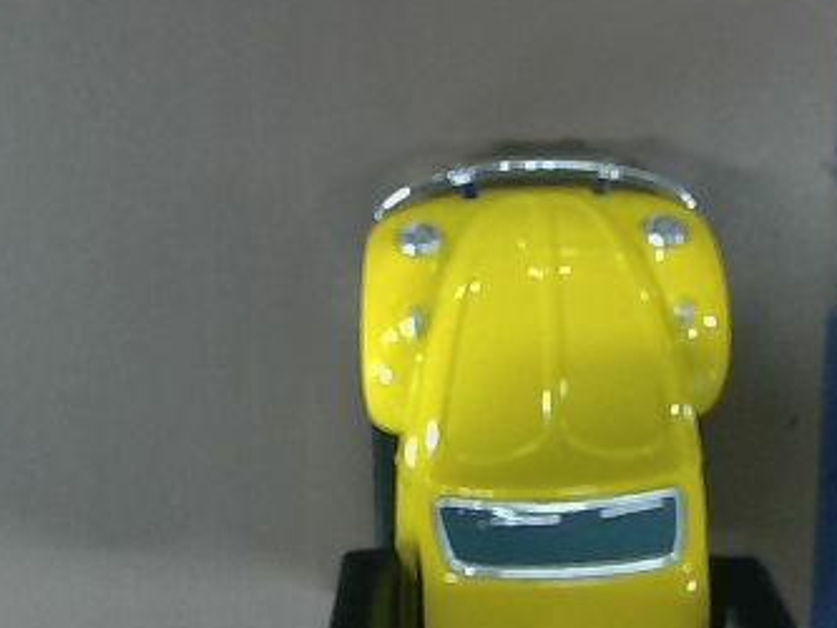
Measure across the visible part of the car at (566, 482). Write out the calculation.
True size ≈ 3.6 cm
Opposite edges: (395, 482), (702, 482)
Size in pixels = 702 - 395 = 307 px
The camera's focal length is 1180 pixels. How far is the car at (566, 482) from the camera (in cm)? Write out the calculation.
Distance from the camera = focal length * true size / size in pixels = 1180 * 3.6 / 307 = 13.8 cm
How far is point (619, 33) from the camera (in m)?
0.166
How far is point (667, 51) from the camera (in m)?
0.167
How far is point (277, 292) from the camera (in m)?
0.171
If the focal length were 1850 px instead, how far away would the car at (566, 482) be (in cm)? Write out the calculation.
Distance from the camera = focal length * true size / size in pixels = 1850 * 3.6 / 307 = 21.7 cm
